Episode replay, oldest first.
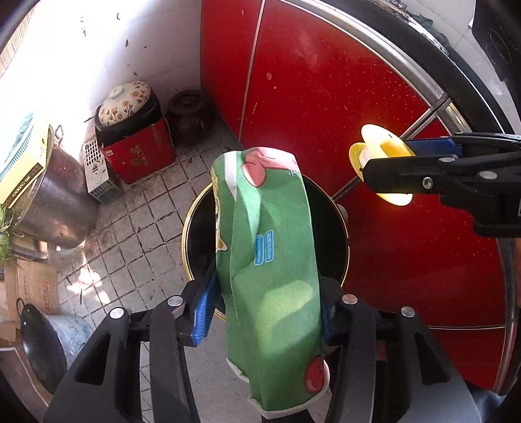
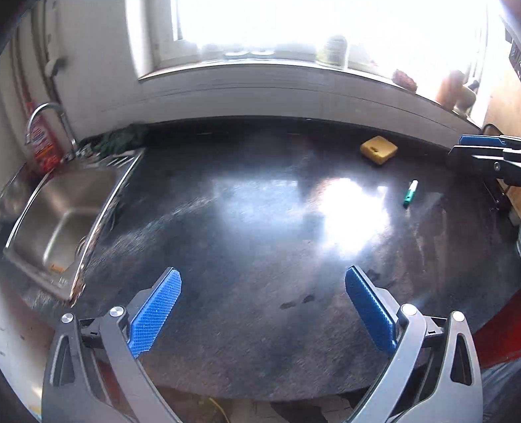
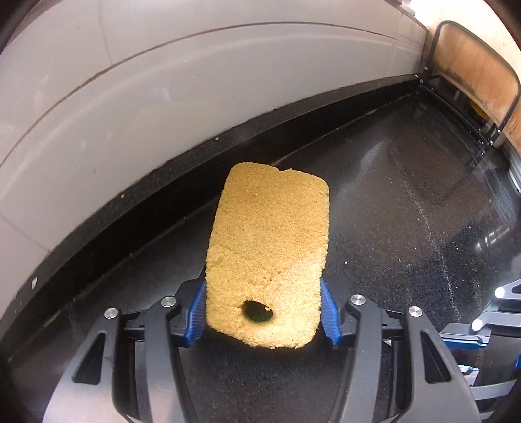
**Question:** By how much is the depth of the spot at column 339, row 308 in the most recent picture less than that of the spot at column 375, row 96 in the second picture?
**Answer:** 31.4 cm

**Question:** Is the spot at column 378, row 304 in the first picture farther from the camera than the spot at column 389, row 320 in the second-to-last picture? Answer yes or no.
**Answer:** yes

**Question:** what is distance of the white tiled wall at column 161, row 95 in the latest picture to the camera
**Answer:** 8.1 cm

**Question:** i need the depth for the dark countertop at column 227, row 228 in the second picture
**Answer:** 30.0 cm

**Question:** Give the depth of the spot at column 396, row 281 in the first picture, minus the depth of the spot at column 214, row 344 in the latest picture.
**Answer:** 26.3 cm

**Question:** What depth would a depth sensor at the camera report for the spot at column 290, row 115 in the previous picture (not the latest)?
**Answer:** 45.6 cm

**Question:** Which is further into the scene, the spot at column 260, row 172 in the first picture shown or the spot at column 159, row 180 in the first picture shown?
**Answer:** the spot at column 159, row 180 in the first picture shown

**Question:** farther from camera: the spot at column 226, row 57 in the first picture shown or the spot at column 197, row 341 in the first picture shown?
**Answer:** the spot at column 226, row 57 in the first picture shown

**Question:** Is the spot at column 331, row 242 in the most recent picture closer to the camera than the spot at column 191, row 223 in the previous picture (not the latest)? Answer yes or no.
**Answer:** yes

